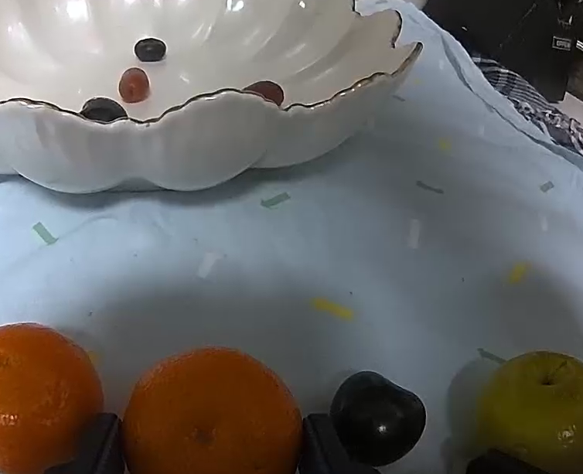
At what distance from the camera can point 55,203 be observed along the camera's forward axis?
192mm

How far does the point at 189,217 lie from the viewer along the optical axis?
199mm

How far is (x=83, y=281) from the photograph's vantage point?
6.46 inches

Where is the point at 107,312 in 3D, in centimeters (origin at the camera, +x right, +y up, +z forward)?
(-6.4, -2.6, 15.6)

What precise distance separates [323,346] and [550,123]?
349mm

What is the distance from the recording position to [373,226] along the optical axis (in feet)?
0.71

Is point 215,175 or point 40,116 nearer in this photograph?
point 40,116

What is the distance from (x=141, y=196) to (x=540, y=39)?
1.318ft

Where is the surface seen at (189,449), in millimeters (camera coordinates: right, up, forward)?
(-22, -47, 96)

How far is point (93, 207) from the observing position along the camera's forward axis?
0.19 m

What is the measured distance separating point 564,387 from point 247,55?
28.0 cm

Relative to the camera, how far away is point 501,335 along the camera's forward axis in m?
0.18

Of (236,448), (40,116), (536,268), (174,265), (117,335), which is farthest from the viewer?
(536,268)

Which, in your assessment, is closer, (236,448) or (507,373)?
(236,448)

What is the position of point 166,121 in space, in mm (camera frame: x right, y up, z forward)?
(-37, 36, 140)

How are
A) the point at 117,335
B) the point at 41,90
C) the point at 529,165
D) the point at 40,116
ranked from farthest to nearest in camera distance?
the point at 529,165, the point at 41,90, the point at 117,335, the point at 40,116

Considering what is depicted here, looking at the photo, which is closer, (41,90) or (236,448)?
(236,448)

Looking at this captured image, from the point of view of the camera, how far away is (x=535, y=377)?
0.12 m

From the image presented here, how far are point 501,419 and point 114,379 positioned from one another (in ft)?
0.39

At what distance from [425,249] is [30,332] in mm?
166

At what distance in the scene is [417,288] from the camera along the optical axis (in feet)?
0.63

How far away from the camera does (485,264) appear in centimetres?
21.2

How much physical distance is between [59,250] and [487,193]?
0.739 feet
